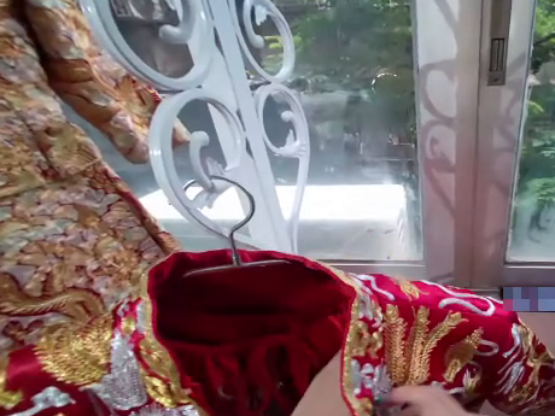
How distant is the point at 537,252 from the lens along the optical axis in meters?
0.60

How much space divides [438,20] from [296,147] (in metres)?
0.30

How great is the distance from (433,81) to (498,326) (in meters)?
0.43

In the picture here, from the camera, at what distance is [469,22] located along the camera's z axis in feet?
1.45

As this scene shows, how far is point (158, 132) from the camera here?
0.800 ft

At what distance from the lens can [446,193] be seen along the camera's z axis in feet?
1.95

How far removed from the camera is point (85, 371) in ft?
1.02

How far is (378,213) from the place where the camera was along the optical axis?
3.739 ft

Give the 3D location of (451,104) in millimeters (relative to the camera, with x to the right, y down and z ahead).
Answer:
(242, -200, 510)

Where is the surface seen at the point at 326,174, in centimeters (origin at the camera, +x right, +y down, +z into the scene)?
(8.2, -7.7, 66.7)

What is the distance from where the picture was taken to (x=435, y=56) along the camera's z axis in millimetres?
483

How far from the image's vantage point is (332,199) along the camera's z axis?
3.908ft

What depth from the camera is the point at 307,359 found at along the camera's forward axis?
322 mm

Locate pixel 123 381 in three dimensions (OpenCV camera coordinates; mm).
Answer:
(-96, 154, 303)
